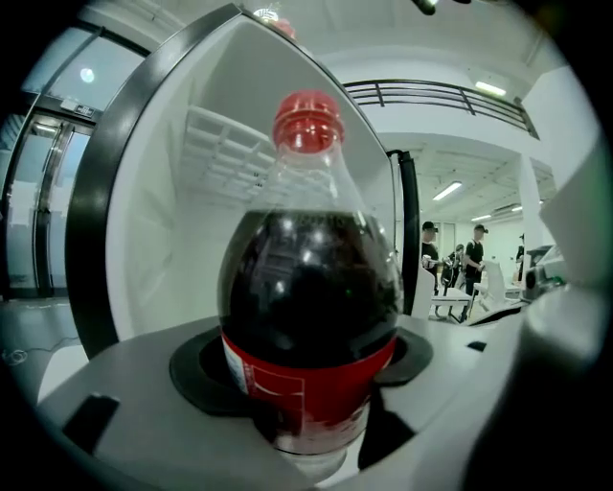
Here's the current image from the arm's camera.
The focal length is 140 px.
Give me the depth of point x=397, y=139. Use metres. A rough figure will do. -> about 1.48 metres
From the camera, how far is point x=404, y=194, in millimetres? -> about 284 millimetres
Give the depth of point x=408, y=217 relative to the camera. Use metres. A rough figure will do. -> about 0.28 metres
